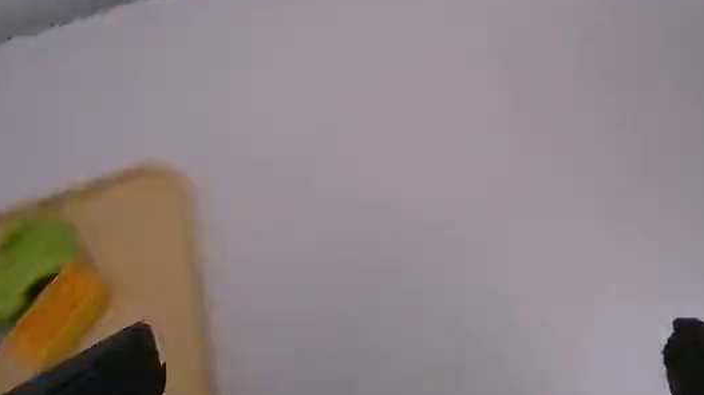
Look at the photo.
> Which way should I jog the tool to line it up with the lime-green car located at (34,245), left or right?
left
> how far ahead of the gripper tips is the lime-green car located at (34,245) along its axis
229 millimeters
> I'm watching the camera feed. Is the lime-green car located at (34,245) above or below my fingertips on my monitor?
above
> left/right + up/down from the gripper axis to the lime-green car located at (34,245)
left: 266 millimeters, down: 140 millimeters
